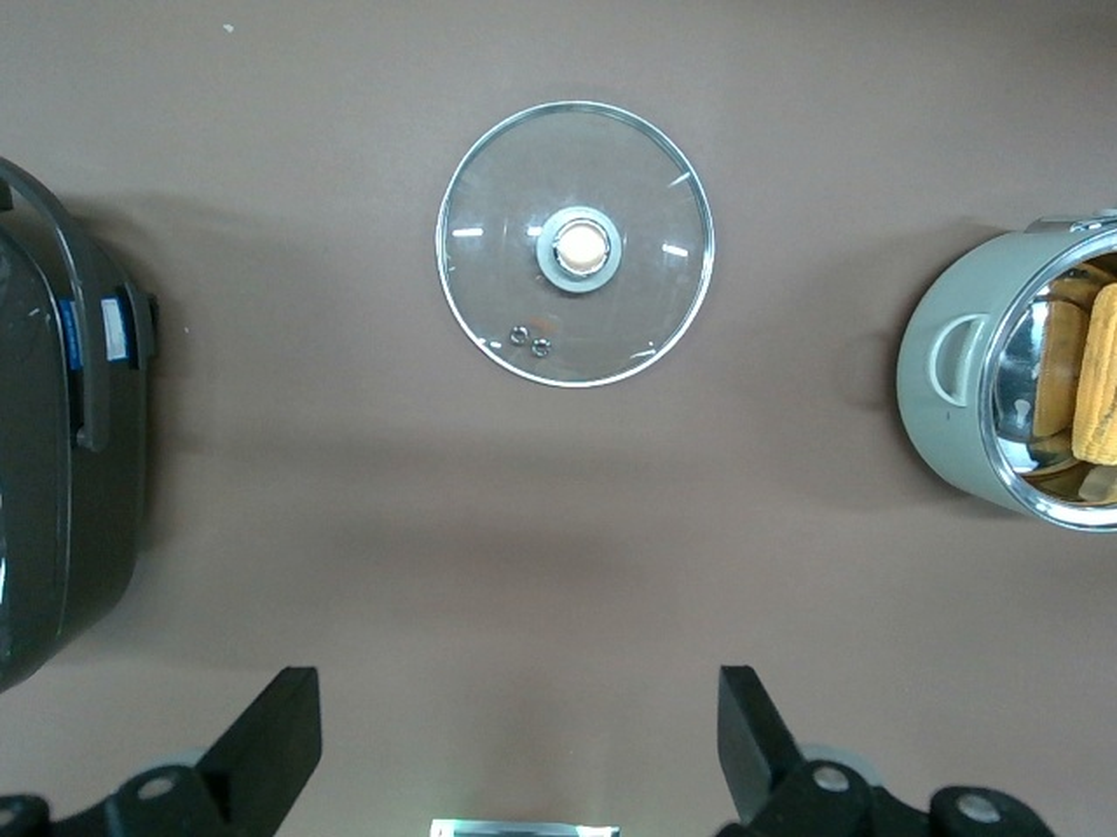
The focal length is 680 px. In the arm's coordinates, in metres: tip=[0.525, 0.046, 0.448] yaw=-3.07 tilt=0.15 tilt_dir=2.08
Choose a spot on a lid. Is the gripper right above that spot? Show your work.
Lid: at (576, 239)
Spot straight below the gripper: (519, 384)
Error right in the picture ≈ 0.051 m
Error up in the picture ≈ 0.124 m
Picture right, in the arm's axes = (cos(yaw), sin(yaw)) = (cos(-3.07), sin(-3.07)) = (-0.997, -0.072)
Picture up, in the arm's axes = (-sin(yaw), cos(yaw)) = (0.072, -0.997)
Move = error right · picture right + error up · picture up = 0.051 · (-0.997, -0.072) + 0.124 · (0.072, -0.997) = (-0.042, -0.127) m
Goal = tip + move = (0.525, 0.046) + (-0.042, -0.127) = (0.483, -0.081) m
Distance to move = √((-0.042)² + (-0.127)²) = 0.134 m
Lined up (within 0.02 m)? 0.134 ≥ 0.02, so no
